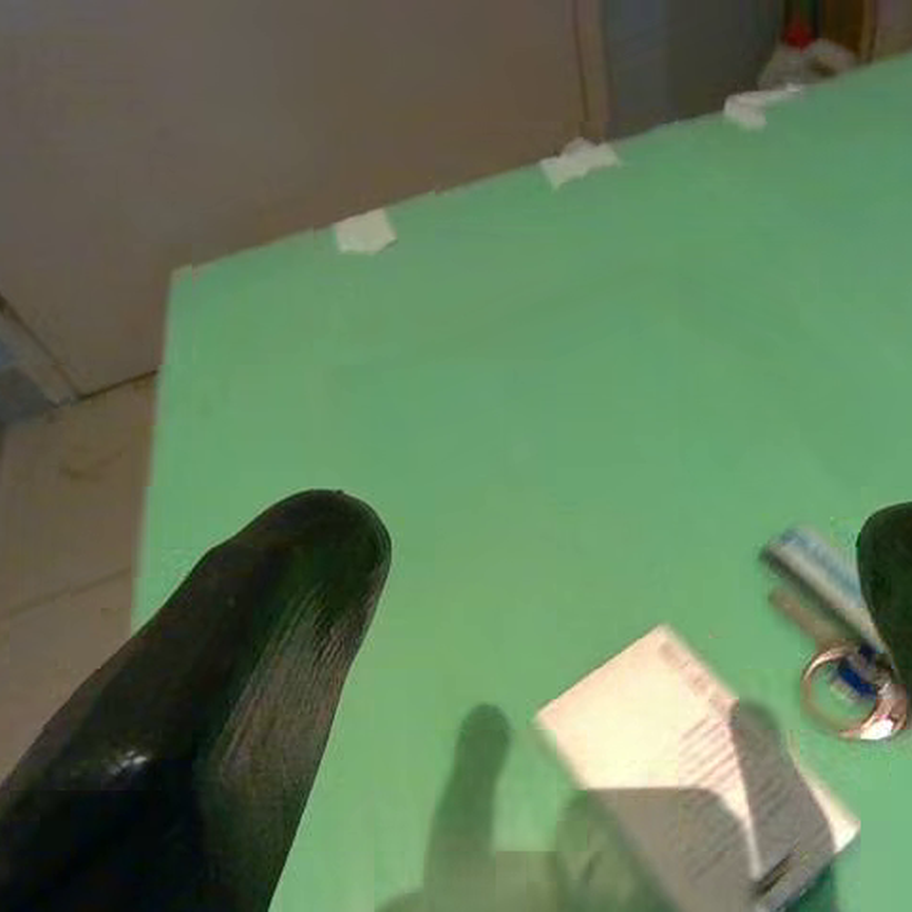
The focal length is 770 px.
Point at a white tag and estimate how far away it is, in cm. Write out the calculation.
Location: (690, 753)
Opposite edges: (623, 842), (770, 719)
Span in the image = sqrt((770 - 623)^2 + (842 - 719)^2) = 192 px
True span: about 5.4 cm
Depth = focal length * true span / span in the image = 770 * 5.4 / 192 = 21.7 cm
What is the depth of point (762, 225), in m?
0.392
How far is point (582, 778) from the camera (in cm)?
21.8
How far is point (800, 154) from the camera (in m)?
0.433
